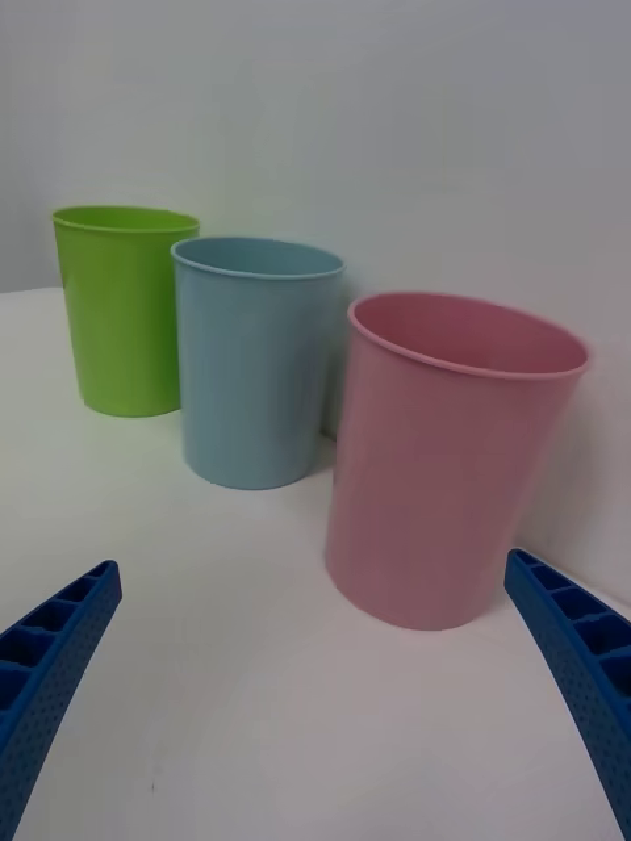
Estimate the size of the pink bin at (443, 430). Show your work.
Real size ~ 26.5 cm
Edge pixels: (441, 628), (472, 299)
Size in the image = sqrt((472 - 441)**2 + (628 - 299)**2) = 330 px
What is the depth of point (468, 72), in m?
0.406
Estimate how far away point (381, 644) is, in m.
0.389
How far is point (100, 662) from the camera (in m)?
0.351
